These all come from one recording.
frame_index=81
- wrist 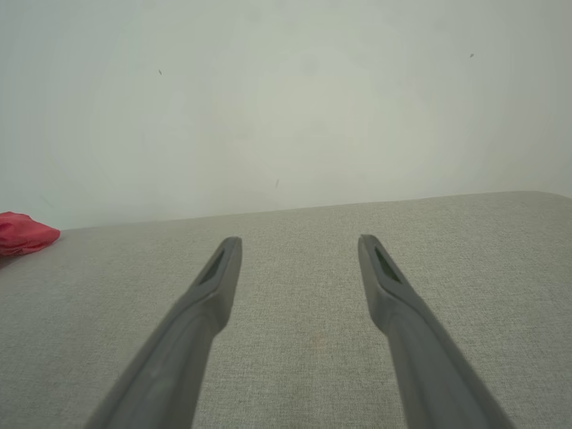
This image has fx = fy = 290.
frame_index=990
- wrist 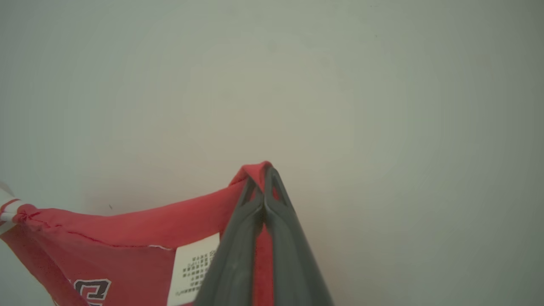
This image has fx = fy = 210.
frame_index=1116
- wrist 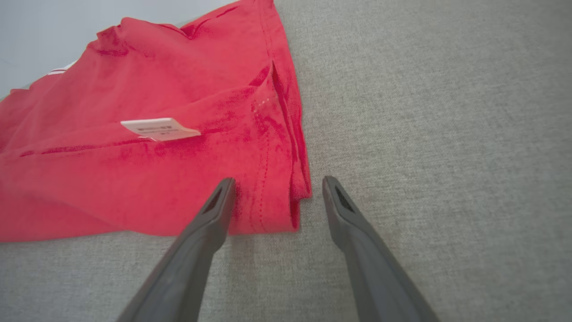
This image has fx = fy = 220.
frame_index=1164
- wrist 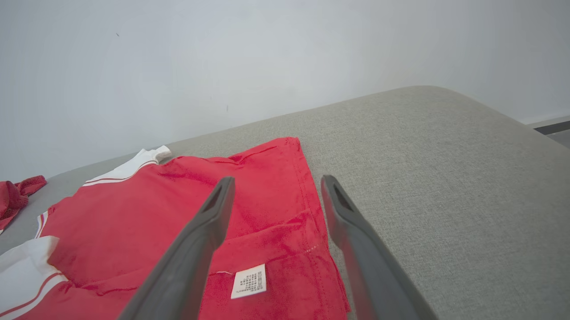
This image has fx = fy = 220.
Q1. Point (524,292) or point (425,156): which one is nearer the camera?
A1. point (524,292)

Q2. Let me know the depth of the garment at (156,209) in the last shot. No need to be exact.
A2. 0.28 m

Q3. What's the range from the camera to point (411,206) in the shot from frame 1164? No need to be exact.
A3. 0.21 m

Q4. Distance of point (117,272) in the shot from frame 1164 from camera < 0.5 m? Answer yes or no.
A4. yes

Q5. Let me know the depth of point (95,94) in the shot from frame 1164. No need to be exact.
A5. 0.59 m

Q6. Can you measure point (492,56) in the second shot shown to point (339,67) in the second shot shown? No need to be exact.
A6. 0.15 m

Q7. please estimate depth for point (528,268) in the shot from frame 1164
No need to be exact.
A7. 0.15 m

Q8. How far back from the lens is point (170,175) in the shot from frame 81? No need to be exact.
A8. 0.68 m

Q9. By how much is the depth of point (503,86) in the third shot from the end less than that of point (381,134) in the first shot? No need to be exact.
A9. 0.39 m

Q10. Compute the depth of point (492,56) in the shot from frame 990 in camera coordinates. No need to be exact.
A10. 0.19 m

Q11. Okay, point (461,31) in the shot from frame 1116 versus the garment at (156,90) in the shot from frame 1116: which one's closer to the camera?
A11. point (461,31) in the shot from frame 1116

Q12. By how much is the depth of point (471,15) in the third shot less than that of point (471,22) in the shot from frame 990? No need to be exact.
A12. 0.04 m

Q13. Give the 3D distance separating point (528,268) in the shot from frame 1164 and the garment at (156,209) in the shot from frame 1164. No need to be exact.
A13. 0.37 m

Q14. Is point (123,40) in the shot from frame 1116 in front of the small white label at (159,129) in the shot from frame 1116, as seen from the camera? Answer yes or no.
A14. no

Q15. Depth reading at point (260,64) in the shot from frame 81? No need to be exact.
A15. 0.57 m

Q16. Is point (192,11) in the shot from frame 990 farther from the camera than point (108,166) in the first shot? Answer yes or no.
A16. no

